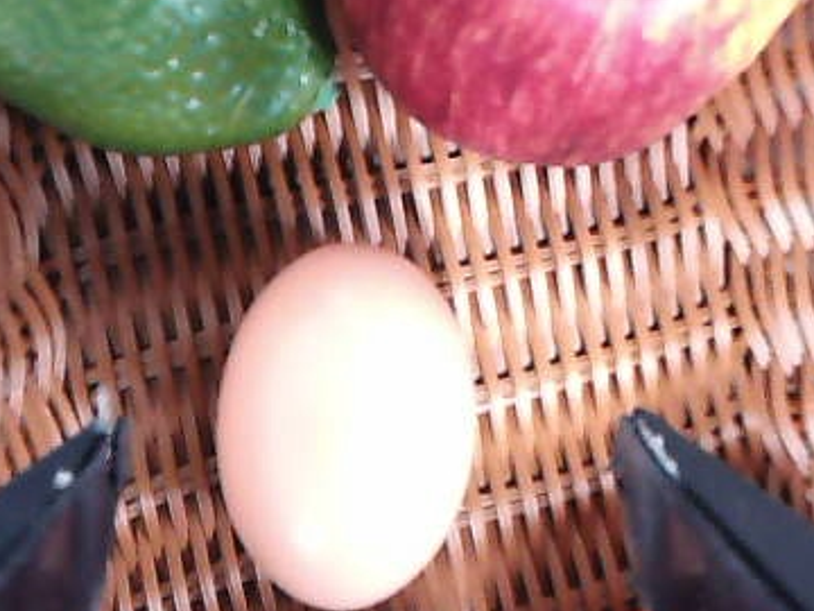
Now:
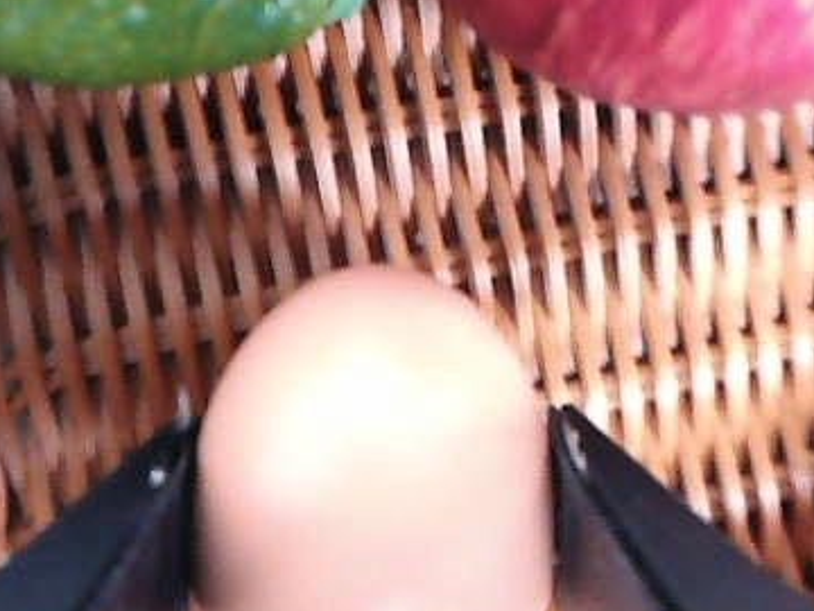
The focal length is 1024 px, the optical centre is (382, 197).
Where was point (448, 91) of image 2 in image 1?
[403, 164]
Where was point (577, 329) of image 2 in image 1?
[505, 338]
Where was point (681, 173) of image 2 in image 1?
[573, 220]
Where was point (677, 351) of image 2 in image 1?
[580, 353]
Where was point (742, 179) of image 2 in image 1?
[617, 223]
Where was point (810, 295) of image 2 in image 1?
[675, 308]
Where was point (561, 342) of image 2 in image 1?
[494, 348]
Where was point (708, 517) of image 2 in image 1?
[612, 481]
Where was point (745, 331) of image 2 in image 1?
[629, 337]
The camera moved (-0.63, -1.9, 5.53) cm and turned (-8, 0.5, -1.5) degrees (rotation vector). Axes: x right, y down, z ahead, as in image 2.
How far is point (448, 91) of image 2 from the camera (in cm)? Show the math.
Same point in image 1: (403, 164)
Lens distortion: small
Corrected for the turn = (403, 164) rotated by (8, -0.5, 1.5) degrees = (397, 20)
Disparity in y = 20 - 91 = -71 px
Pixels from centre = 20 - 197 = -177 px
Depth = (focal length * move down - pixels from centre * move ahead) / disparity = (1024 * (-1.9) - (-177) * 5.53) / (-71) = (-1945.6 - (-978.81)) / (-71) = -966.79 / (-71) = 13.6 cm
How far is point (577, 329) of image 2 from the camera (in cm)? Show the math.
Same point in image 1: (505, 338)
Lens distortion: small
Corrected for the turn = (505, 338) rotated by (8, -0.5, 1.5) degrees = (493, 197)
Disparity in y = 197 - 329 = -132 px
Pixels from centre = 197 - 197 = 0 px
Depth = (focal length * move down - pixels from centre * move ahead) / disparity = (1024 * (-1.9) - 0 * 5.53) / (-132) = (-1945.6 - 0) / (-132) = -1945.6 / (-132) = 14.7 cm
